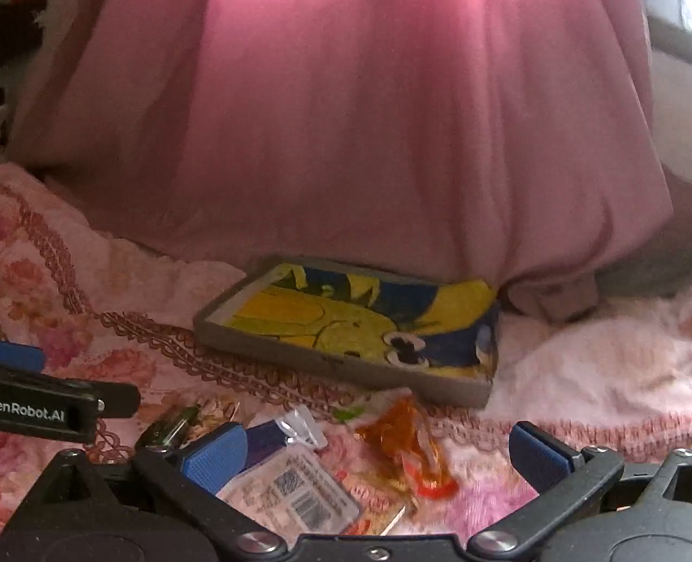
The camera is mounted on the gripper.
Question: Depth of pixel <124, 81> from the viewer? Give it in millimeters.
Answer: 738 millimeters

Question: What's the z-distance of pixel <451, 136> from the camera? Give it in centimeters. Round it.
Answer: 57 centimeters

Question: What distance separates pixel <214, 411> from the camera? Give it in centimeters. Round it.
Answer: 35 centimeters

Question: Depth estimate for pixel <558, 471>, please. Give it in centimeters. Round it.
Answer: 9 centimeters

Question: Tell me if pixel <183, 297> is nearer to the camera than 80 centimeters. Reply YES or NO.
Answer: YES

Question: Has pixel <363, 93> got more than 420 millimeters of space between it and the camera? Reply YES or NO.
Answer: YES

